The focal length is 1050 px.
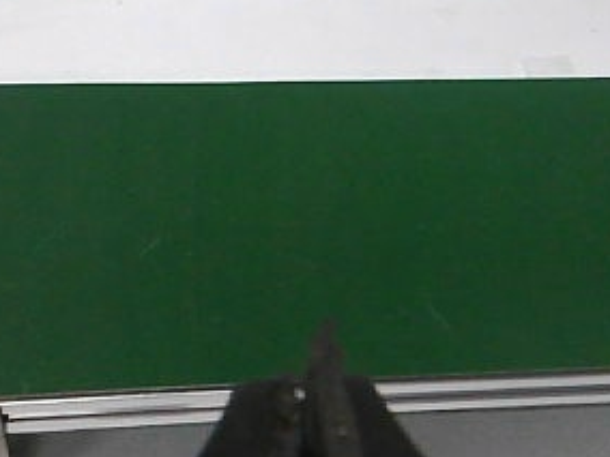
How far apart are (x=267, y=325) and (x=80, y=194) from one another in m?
0.092

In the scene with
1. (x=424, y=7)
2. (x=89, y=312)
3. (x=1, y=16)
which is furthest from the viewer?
(x=424, y=7)

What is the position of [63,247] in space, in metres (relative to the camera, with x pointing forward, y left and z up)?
(0.385, 0.088, -0.007)

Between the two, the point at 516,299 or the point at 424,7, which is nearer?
the point at 516,299

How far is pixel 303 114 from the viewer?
0.441 metres

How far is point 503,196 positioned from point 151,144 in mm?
143

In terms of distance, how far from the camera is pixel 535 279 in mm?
395

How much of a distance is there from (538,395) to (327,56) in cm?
25.5

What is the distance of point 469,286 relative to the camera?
0.390 meters

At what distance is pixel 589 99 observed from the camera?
464mm

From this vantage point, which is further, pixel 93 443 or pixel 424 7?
pixel 424 7

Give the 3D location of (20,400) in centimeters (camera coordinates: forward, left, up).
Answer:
(34.4, 9.3, -5.6)

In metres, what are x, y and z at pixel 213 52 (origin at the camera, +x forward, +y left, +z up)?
(0.559, 0.049, 0.094)

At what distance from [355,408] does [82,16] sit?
19.51 inches

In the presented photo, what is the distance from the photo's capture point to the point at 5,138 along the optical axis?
1.366 feet

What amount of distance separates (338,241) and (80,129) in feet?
0.378

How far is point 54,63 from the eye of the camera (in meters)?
0.542

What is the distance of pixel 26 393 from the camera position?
1.130ft

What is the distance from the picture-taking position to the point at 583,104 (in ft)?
1.513

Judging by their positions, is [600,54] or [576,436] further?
[600,54]

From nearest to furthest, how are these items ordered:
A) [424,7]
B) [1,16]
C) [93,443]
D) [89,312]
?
[89,312] → [93,443] → [1,16] → [424,7]

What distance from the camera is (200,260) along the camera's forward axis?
0.387 metres

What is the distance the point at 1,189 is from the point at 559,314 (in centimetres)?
21.4
